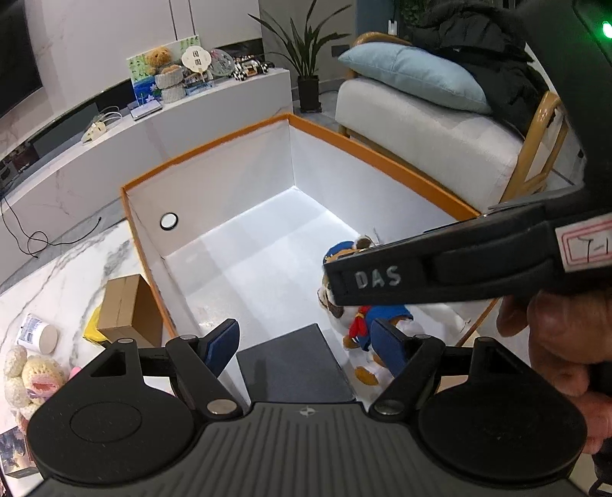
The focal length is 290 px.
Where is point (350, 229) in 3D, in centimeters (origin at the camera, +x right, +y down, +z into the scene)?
(5.4, -3.0, 33.2)

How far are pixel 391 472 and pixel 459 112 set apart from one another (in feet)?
2.39

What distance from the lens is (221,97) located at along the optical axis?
46.11 inches

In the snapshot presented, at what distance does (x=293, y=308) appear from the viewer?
0.889ft

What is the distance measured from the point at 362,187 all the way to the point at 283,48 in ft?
5.23

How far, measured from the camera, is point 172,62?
3.423ft

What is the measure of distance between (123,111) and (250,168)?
132.2cm

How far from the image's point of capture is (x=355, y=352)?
23.6cm

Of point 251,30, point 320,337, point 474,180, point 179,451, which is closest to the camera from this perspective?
point 179,451

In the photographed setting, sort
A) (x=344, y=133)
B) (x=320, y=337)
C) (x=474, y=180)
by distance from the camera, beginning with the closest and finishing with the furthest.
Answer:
(x=320, y=337) → (x=474, y=180) → (x=344, y=133)

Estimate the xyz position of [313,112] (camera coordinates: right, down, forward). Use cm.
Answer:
(5.0, -84.6, 154.4)

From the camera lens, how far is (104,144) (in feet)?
3.11

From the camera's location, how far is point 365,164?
24.8cm

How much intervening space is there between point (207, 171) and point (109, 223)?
1.04 m

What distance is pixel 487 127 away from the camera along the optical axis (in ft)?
1.68

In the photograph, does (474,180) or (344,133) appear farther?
(344,133)

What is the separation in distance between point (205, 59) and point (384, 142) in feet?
3.48

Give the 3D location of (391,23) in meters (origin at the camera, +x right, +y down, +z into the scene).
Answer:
(0.637, -1.698, 1.502)

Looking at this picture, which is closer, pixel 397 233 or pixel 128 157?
pixel 397 233

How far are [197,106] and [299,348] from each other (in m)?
1.30

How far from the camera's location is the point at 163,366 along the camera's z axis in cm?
8.6

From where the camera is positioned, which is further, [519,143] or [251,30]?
[251,30]

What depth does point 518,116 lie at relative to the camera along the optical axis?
47.6cm
